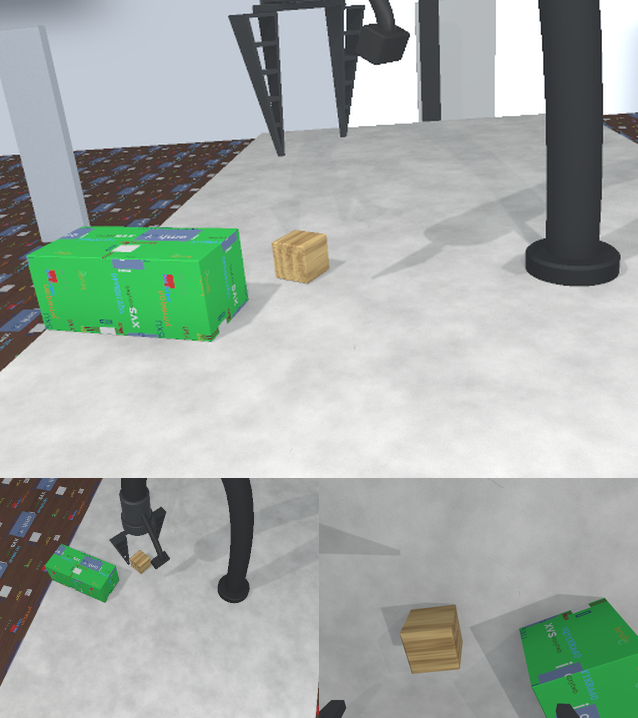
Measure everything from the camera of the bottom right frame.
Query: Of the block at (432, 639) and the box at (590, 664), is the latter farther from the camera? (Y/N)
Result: N
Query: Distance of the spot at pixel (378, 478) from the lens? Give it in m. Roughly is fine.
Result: 0.21
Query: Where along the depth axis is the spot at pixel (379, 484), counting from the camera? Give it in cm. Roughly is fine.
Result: 21
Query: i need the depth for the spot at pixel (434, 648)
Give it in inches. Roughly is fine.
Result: 9
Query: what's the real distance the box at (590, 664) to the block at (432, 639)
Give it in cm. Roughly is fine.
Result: 12
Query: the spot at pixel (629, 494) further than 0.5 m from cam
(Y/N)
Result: N
